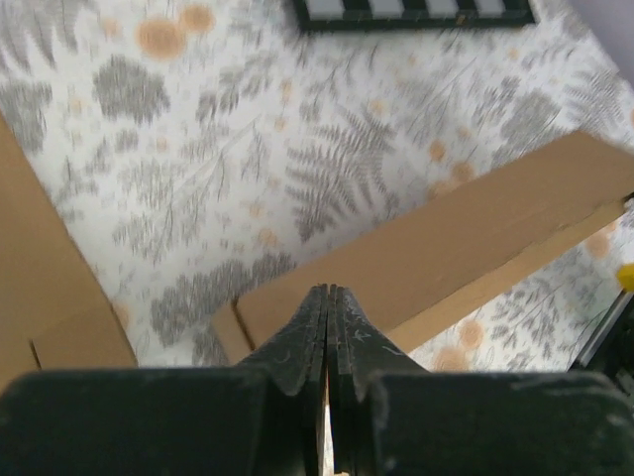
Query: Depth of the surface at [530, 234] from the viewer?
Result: Roughly 22.1 cm
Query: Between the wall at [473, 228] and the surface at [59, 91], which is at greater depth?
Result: The surface at [59, 91]
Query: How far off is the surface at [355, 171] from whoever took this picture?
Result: Roughly 42.2 cm
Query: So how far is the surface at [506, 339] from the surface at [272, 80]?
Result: Roughly 35.5 cm
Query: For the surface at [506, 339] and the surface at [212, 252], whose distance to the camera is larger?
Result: The surface at [506, 339]
